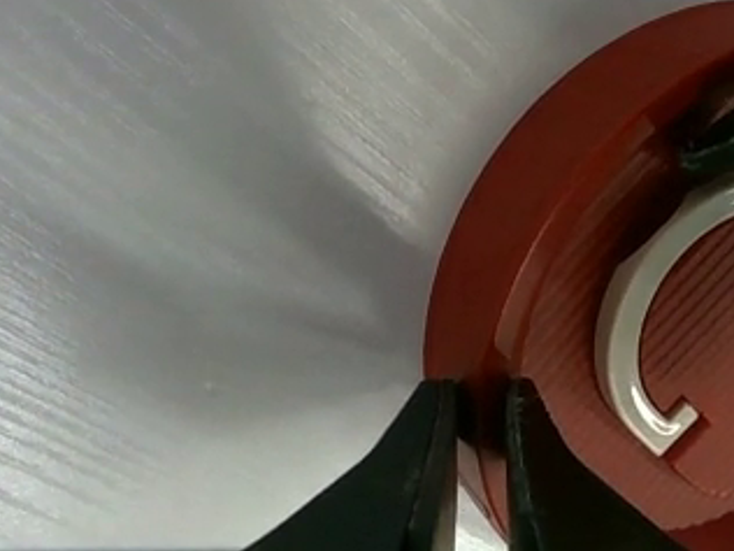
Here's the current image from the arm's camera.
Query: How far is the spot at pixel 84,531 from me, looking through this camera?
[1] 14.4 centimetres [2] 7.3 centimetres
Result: [1] 14.4 centimetres
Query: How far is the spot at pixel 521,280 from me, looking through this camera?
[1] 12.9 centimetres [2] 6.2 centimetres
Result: [1] 12.9 centimetres
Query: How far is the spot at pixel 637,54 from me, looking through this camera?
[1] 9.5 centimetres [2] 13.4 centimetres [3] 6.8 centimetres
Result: [2] 13.4 centimetres
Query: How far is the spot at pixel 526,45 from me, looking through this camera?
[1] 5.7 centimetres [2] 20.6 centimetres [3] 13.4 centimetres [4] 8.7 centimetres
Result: [3] 13.4 centimetres
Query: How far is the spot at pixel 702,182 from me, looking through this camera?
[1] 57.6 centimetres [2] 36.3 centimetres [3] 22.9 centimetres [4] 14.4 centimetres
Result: [4] 14.4 centimetres
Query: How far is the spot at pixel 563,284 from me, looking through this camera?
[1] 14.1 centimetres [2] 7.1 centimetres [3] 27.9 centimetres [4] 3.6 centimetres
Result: [1] 14.1 centimetres
